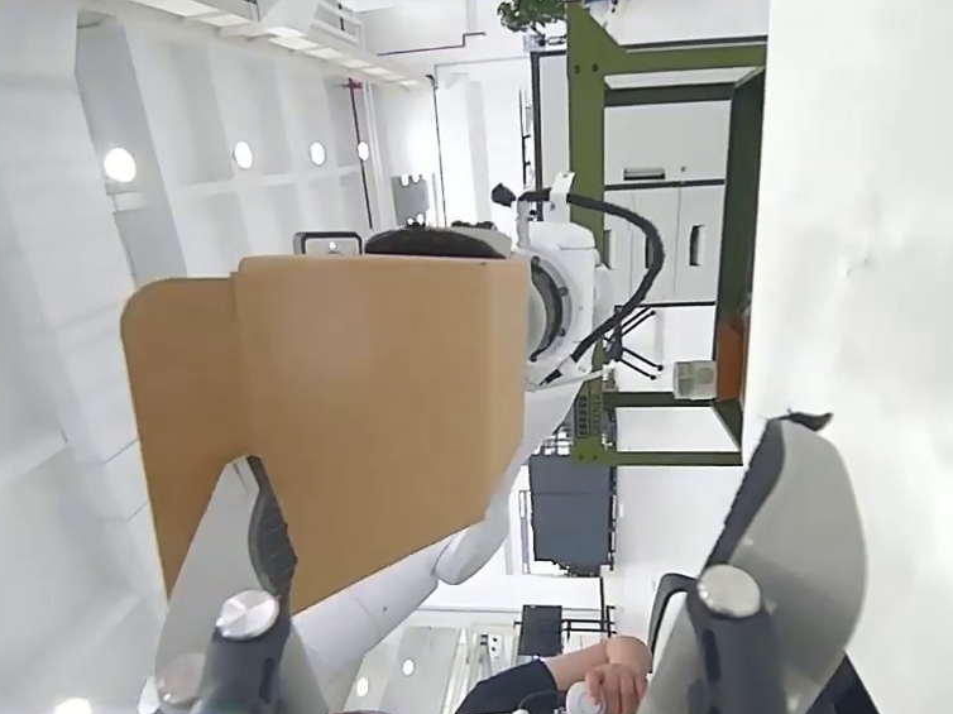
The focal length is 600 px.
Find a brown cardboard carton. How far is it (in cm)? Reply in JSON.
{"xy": [370, 378], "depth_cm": 15.9}
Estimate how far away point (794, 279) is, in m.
0.462
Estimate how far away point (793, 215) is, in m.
0.453
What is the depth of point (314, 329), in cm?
14.6
